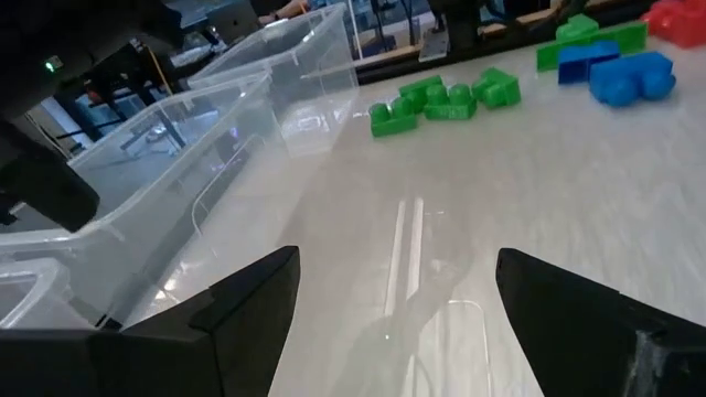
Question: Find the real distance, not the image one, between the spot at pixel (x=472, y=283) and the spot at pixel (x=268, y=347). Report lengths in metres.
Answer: 0.220 m

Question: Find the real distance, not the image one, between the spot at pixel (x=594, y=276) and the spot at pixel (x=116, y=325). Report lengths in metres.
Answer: 0.429 m

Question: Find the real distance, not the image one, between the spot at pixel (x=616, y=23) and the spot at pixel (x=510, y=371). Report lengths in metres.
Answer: 0.580 m

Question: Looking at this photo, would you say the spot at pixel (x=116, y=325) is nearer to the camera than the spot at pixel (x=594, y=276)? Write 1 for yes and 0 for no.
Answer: 0

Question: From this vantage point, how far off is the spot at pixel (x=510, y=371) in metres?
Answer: 0.216 m

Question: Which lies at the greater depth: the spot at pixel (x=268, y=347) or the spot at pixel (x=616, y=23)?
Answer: the spot at pixel (x=616, y=23)

